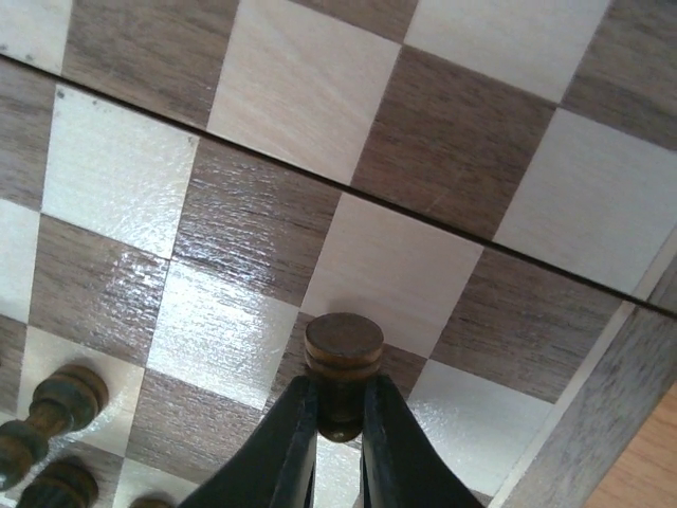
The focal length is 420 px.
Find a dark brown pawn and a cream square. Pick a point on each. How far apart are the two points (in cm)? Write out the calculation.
Dark brown pawn: pixel (65, 486), depth ≈ 10.7 cm
Cream square: pixel (388, 269), depth ≈ 8.7 cm
Offset in the image plane ≈ 10.0 cm
Depth offset = 10.7 − 8.7 = 2.0 cm
Total distance = √(offset in the image plane² + depth offset²) = √(10.0² + 2.0²) = 10.2 cm
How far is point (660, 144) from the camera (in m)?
0.075
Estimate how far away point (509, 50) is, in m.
0.073
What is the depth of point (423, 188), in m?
0.082
